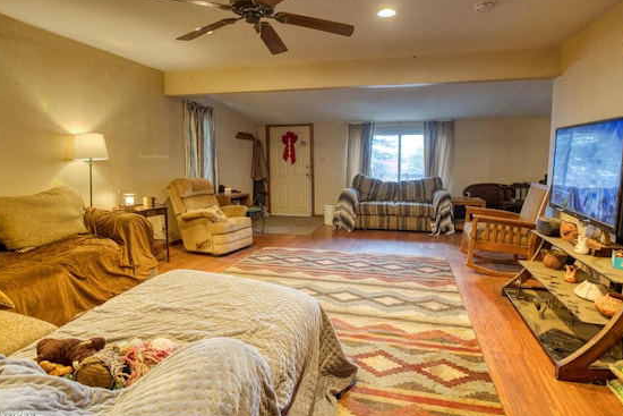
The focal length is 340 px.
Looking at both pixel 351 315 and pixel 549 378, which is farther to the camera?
pixel 351 315

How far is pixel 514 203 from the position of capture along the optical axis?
19.3 feet

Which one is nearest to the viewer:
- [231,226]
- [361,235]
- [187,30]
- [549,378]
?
[549,378]

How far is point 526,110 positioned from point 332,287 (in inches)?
191

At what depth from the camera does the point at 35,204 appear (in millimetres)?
2673

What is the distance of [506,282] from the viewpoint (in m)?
3.13

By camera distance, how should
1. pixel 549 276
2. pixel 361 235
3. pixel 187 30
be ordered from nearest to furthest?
pixel 549 276
pixel 187 30
pixel 361 235

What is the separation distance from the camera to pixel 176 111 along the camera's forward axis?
4.69 meters

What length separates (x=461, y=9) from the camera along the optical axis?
2.49 metres

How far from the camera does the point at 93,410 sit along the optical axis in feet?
2.60

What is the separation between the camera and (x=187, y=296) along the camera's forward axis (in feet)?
5.14

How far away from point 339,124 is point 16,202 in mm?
5431

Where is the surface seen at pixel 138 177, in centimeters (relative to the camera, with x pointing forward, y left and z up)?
(411, 207, 37)

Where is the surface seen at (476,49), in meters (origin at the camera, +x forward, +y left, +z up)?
(3.41, -1.66, 1.60)

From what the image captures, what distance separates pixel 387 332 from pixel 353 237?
2.96 meters

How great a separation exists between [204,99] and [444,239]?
4206 millimetres

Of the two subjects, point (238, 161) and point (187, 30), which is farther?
point (238, 161)

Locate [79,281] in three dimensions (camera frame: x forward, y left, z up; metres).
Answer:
(2.34, 1.56, -0.49)

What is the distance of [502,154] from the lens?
20.7ft

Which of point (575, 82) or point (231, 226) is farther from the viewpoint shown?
point (231, 226)

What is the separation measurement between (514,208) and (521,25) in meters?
3.86

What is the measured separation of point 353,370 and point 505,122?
610 centimetres

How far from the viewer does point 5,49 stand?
2.70m
